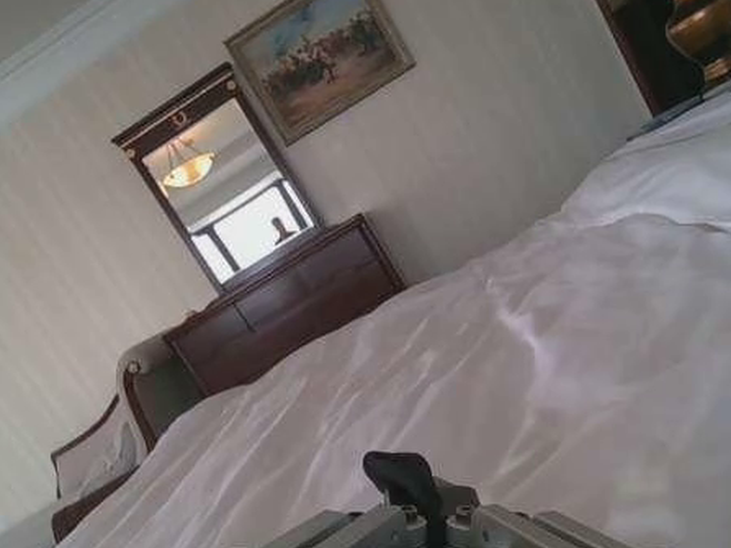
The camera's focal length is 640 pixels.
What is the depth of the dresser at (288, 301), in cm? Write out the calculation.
Physical size ≈ 111.1 cm
Edge pixels: (185, 364), (380, 247)
Size in the image = √((380 − 185)² + (364 − 247)²) = 227 px
Depth = focal length × physical size ÷ size in the image = 640 × 111.1 ÷ 227 = 313.2 cm
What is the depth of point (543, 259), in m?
1.083
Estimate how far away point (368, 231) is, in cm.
299.9
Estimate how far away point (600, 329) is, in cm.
58.3
